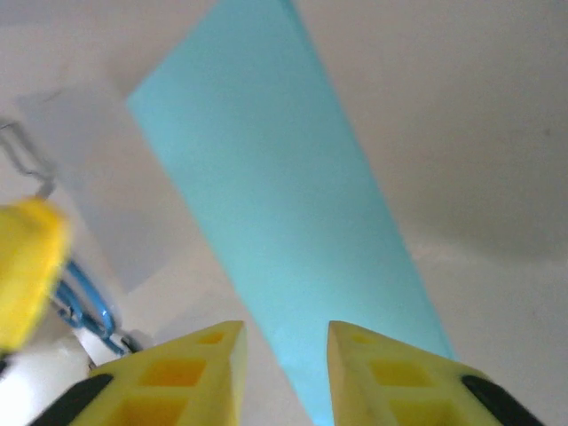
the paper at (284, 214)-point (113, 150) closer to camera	paper at (284, 214)
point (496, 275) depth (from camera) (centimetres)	9
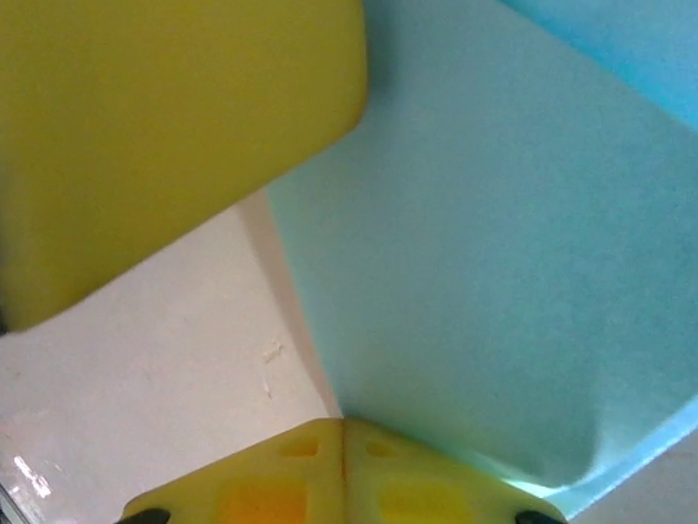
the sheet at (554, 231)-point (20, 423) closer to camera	sheet at (554, 231)
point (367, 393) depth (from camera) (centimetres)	9
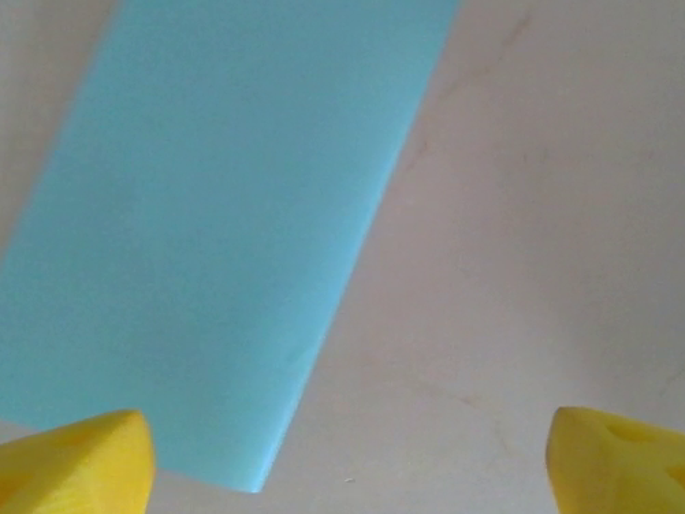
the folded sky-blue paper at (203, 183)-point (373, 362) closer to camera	folded sky-blue paper at (203, 183)
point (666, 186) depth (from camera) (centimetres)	23
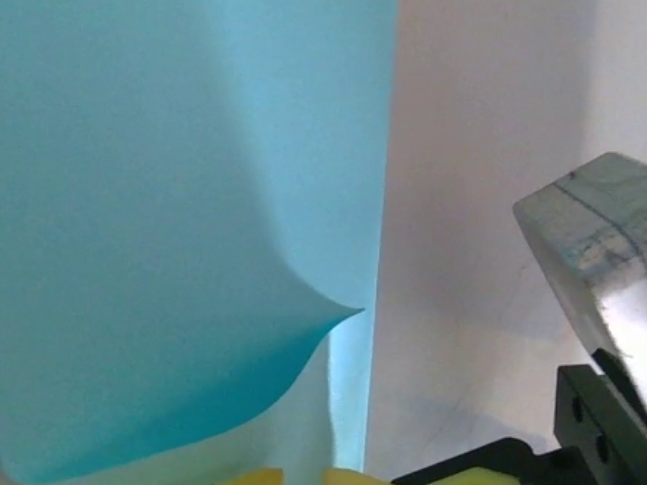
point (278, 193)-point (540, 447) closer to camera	point (278, 193)
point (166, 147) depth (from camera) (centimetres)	9
